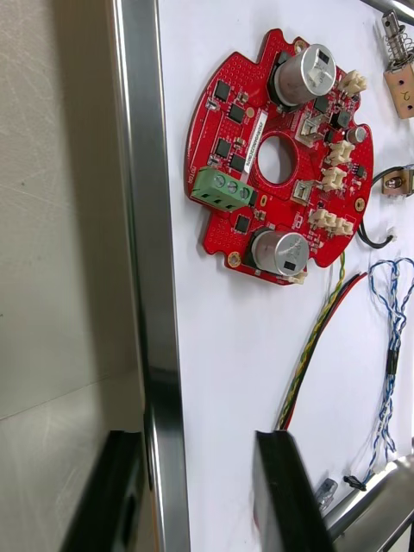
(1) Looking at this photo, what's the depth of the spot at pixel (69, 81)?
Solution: 0.10 m
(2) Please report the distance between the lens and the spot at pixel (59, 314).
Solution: 0.11 m
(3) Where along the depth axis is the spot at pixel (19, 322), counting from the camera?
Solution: 0.10 m
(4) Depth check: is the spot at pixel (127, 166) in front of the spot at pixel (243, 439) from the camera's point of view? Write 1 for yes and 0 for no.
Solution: 1
